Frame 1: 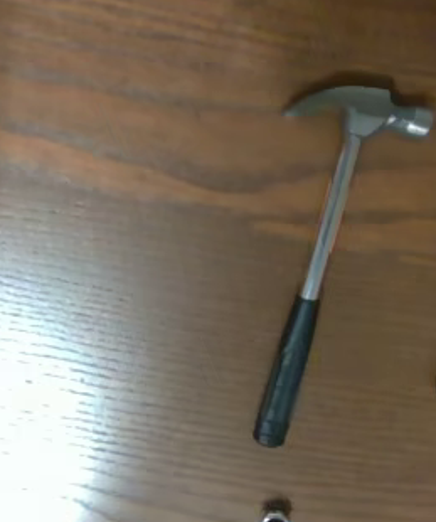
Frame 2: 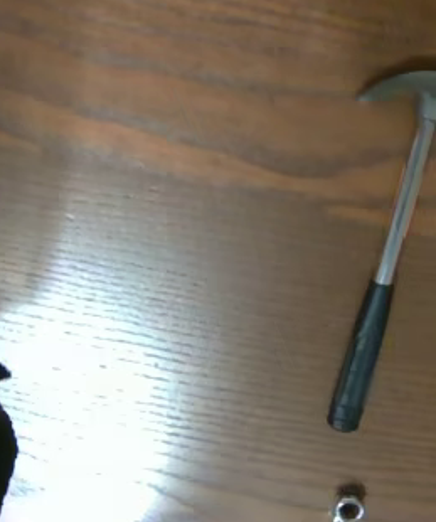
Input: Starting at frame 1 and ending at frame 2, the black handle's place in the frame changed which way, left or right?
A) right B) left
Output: A)
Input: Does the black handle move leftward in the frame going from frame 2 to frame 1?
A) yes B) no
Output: A)
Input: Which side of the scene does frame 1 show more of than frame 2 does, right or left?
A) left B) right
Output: B)
